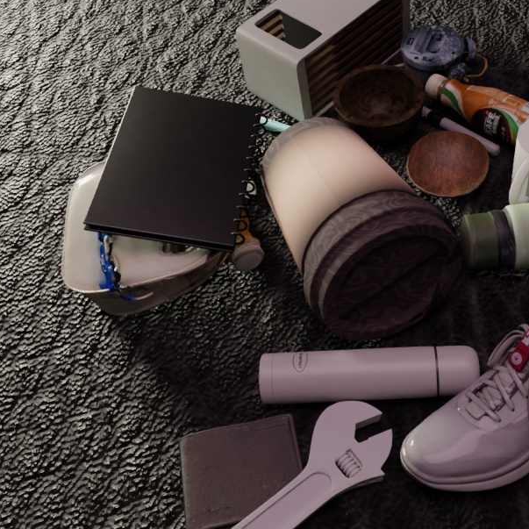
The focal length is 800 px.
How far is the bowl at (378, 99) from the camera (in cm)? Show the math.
Edges: (333, 102), (424, 102)
Actual span across the view ≈ 12.2 cm
Apparent span = 424 − 333 = 91 px
Depth = focal length × actual span ÷ apparent span = 800 × 12.2 ÷ 91 = 107.3 cm
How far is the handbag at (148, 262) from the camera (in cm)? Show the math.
Edges: (78, 177), (210, 277)
Actual span across the view ≈ 19.1 cm
Apparent span = √((210 − 78)² + (277 − 177)²) = 166 px
Depth = focal length × actual span ÷ apparent span = 800 × 19.1 ÷ 166 = 92.0 cm
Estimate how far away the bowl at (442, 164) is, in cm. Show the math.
Edges: (406, 164), (489, 164)
Actual span across the view ≈ 10.6 cm
Apparent span = 489 − 406 = 83 px
Depth = focal length × actual span ÷ apparent span = 800 × 10.6 ÷ 83 = 102.2 cm
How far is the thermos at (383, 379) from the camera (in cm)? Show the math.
Edges: (258, 379), (479, 369)
Actual span across the view ≈ 22.9 cm
Apparent span = √((479 − 258)² + (379 − 369)²) = 221 px
Depth = focal length × actual span ÷ apparent span = 800 × 22.9 ÷ 221 = 82.9 cm
